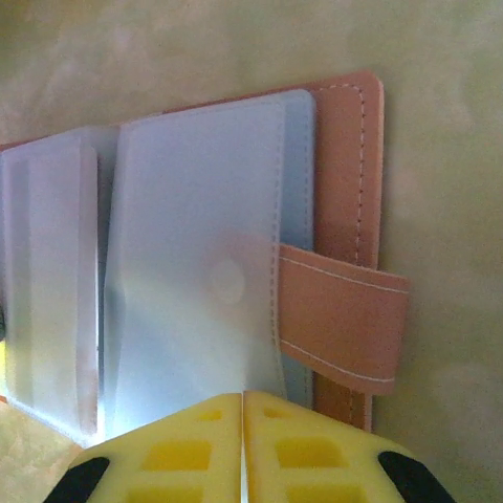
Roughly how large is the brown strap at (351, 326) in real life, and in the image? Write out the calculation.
Actual size ≈ 2.3 cm
Opposite edges: (280, 306), (401, 340)
Apparent size = √((401 - 280)² + (340 - 306)²) = 126 px
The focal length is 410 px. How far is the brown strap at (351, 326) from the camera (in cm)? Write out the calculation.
Distance from the camera = focal length · actual size / apparent size = 410 · 2.3 / 126 = 7.5 cm
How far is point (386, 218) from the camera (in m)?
0.083
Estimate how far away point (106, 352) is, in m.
0.116
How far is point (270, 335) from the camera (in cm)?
8.2
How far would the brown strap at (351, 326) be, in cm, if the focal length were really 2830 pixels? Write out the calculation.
Distance from the camera = focal length · actual size / apparent size = 2830 · 2.3 / 126 = 51.7 cm
